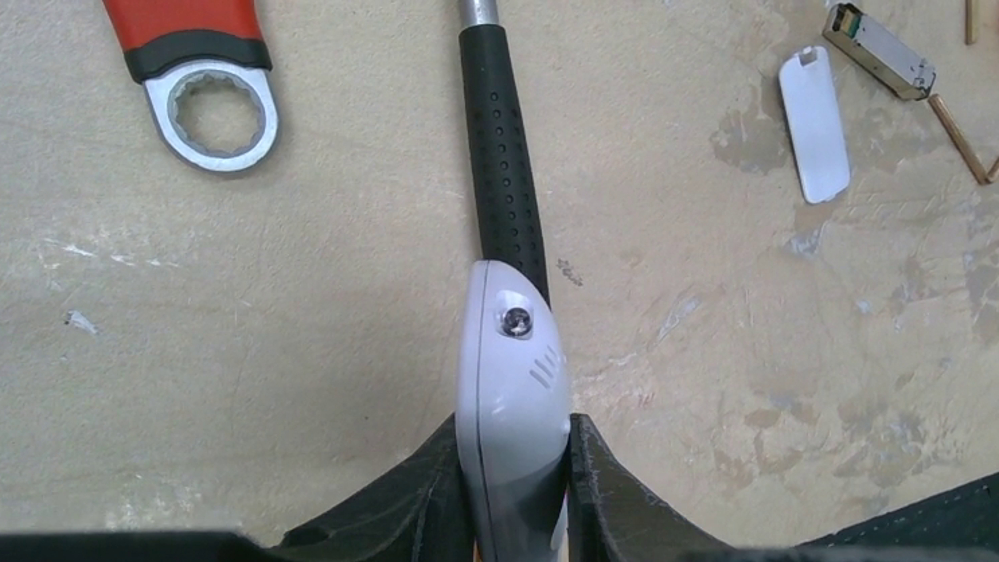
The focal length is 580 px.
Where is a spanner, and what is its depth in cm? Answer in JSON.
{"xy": [192, 43], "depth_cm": 14.9}
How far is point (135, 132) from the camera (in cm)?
15.8
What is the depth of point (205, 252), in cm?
16.8
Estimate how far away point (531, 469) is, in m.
0.106
